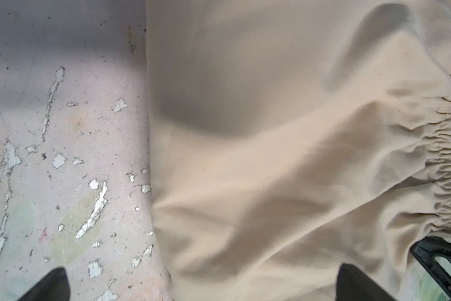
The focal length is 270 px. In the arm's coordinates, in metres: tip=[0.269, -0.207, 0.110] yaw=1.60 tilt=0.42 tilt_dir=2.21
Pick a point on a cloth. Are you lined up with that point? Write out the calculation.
Cloth: at (321, 76)
Where the gripper would land: (148, 161)
Error right in the picture ≈ 0.097 m
Error up in the picture ≈ 0.056 m
Picture right, in the arm's axes = (cos(yaw), sin(yaw)) = (cos(1.60), sin(1.60)) = (-0.029, 1.000)
Picture up, in the arm's axes = (-sin(yaw), cos(yaw)) = (-1.000, -0.029)
Move = error right × picture right + error up × picture up = 0.097 × (-0.029, 1.000) + 0.056 × (-1.000, -0.029) = (-0.059, 0.095) m
Goal = tip + move = (0.269, -0.207) + (-0.059, 0.095) = (0.210, -0.112) m
Length of the move = √((-0.059)² + 0.095²) = 0.112 m
Lined up (within 0.02 m)? 0.112 ≥ 0.02, so no
